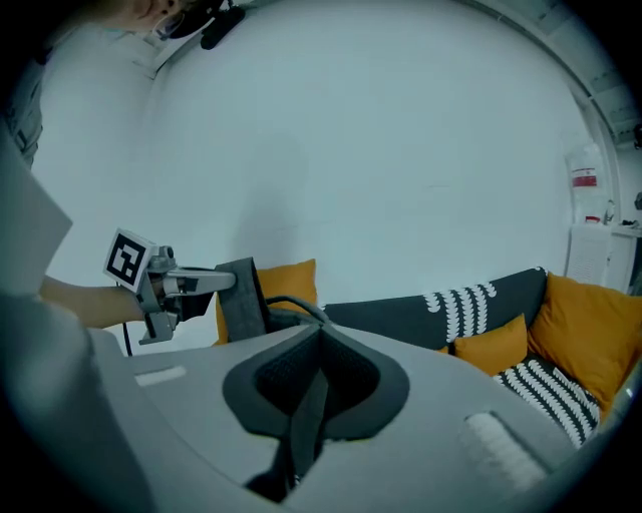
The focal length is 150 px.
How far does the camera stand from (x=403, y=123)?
1.248 feet

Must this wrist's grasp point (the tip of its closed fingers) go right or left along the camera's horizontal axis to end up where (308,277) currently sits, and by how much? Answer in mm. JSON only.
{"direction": "left", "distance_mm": 36}

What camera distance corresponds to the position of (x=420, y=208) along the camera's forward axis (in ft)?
1.409

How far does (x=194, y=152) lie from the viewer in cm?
54.1

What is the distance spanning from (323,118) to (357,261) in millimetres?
518

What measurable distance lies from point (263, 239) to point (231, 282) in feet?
1.184

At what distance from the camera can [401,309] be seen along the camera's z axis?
17.51 inches

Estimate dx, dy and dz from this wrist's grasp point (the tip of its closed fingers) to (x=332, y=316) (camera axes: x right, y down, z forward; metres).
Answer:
(0.044, 0.155, 0.384)

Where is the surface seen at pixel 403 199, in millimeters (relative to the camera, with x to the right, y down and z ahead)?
(263, -176, 436)

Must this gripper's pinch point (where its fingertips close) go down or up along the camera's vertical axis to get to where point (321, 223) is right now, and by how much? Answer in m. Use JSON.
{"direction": "up", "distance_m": 0.157}

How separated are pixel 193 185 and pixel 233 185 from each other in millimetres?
280

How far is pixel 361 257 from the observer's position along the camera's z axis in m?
0.492

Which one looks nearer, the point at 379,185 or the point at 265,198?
the point at 379,185

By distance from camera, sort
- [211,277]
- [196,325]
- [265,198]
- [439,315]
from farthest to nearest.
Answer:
[196,325]
[265,198]
[439,315]
[211,277]

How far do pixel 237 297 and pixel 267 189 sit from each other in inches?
16.92

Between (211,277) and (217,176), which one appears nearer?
(211,277)

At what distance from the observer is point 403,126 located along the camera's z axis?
0.383 m

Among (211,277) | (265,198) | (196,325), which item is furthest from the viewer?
(196,325)

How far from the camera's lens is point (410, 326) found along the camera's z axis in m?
0.422

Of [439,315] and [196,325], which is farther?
[196,325]

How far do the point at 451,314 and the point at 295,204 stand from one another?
0.651 metres

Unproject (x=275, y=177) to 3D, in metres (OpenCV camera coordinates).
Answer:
(-0.167, -0.279, 0.502)

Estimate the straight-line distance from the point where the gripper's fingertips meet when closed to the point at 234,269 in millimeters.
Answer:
179

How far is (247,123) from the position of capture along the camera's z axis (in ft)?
1.557

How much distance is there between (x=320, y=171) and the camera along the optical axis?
470 millimetres

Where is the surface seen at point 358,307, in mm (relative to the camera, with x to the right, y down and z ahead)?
(124, 175, 483)

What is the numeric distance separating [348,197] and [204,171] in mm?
671
